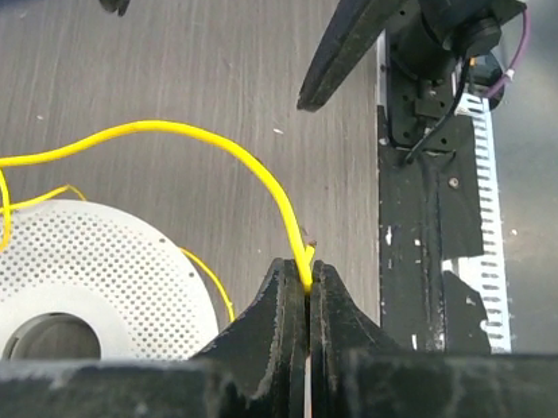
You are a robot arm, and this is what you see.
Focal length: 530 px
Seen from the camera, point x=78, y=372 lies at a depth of 3.5 centimetres.
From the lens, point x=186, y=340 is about 34.4 centimetres away.
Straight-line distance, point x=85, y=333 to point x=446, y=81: 39.9 centimetres.
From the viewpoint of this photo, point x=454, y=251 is 48.2 centimetres away.
